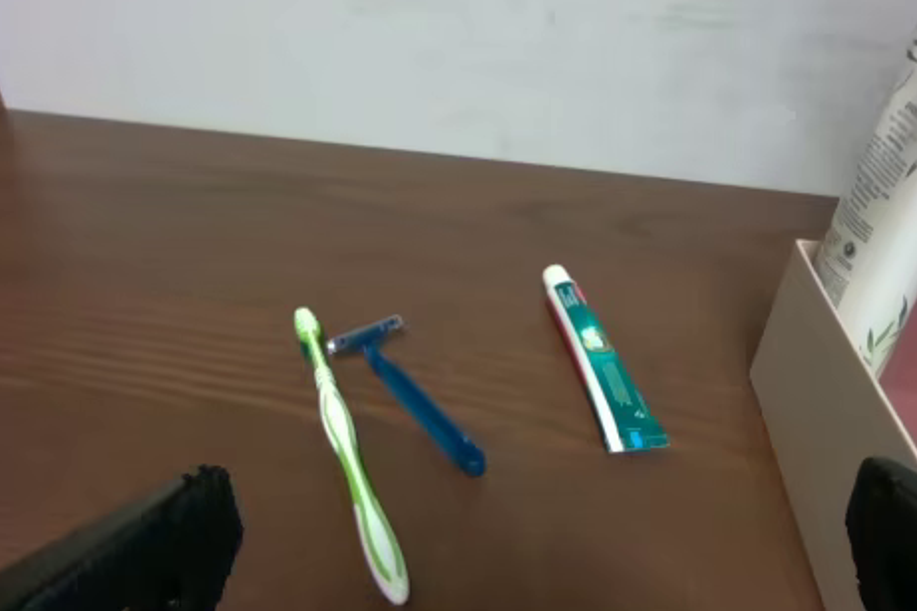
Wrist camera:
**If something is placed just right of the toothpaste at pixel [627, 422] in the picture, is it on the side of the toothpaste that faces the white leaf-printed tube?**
Yes.

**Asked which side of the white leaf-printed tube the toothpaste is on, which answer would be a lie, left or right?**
Right.

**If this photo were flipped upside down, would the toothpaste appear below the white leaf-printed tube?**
No.

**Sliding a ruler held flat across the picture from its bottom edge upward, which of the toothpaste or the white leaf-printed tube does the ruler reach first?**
The toothpaste.

